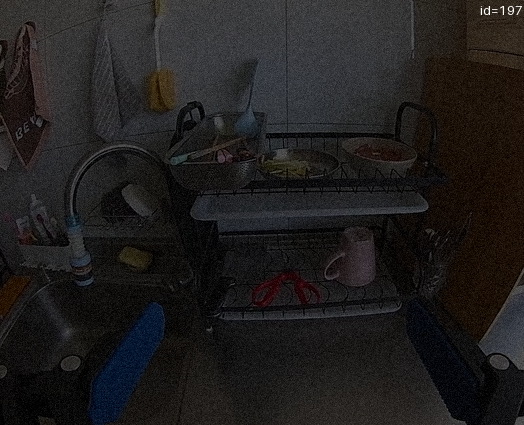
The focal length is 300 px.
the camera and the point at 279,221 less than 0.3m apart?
no

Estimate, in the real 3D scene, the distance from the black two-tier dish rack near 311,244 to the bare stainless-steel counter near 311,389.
0.360m

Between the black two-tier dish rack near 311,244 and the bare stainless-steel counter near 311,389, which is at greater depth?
the black two-tier dish rack

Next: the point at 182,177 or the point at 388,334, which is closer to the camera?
the point at 182,177

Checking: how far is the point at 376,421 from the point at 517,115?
0.532m

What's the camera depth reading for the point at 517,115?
0.323m

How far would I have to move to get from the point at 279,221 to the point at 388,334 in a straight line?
0.356m

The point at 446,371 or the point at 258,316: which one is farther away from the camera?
the point at 258,316

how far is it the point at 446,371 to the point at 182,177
0.320m

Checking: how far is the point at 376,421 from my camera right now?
0.341m

